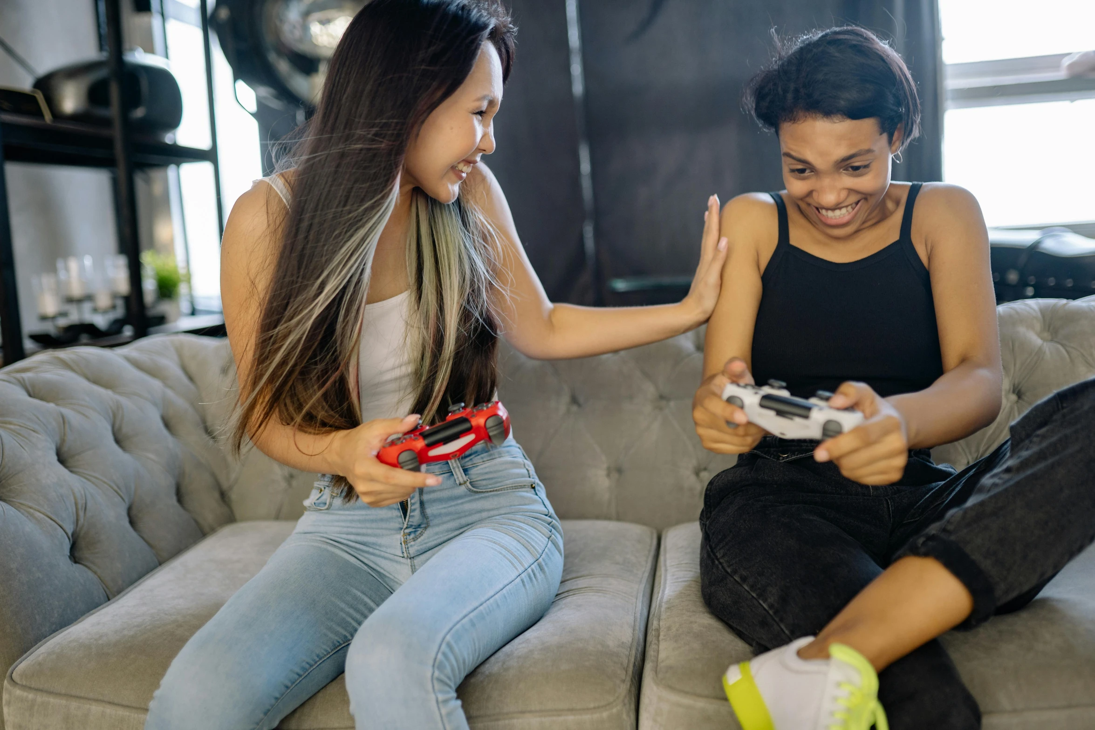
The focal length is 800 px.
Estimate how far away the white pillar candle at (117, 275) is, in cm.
228.3
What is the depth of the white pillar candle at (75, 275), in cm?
219.7
